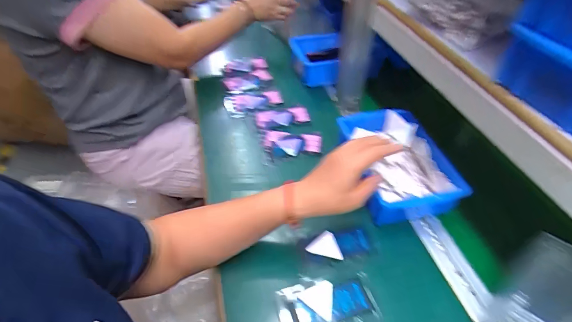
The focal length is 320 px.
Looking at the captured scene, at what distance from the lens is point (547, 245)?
39.1cm

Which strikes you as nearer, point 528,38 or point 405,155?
point 528,38

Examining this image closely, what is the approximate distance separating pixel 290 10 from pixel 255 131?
46.9 cm

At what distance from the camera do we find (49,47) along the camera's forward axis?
1.983 ft

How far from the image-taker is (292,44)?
0.779 metres

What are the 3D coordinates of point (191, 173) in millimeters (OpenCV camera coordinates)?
(-248, 34, 852)

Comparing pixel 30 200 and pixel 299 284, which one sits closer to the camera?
pixel 30 200

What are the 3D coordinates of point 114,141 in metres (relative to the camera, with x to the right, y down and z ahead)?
(-0.420, -0.048, 0.789)

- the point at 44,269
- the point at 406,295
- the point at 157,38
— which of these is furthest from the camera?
the point at 157,38

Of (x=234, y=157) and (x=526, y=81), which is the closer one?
(x=526, y=81)

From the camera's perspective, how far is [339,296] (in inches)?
16.32

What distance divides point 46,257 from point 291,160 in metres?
0.414

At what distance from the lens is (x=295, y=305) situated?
16.14 inches

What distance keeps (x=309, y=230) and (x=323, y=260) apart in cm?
5.4

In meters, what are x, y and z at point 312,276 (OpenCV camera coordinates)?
(0.036, 0.155, 0.435)

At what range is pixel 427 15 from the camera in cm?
44.2

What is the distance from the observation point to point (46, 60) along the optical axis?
2.075 feet

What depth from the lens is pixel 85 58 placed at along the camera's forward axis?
61.5cm

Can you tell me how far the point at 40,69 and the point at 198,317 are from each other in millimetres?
602

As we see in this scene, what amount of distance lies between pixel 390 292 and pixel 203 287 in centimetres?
40.4

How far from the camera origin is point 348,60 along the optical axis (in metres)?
0.691

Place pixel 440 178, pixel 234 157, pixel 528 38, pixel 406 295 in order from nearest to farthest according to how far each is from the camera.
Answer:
1. pixel 528 38
2. pixel 406 295
3. pixel 440 178
4. pixel 234 157

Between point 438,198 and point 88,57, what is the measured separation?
657mm
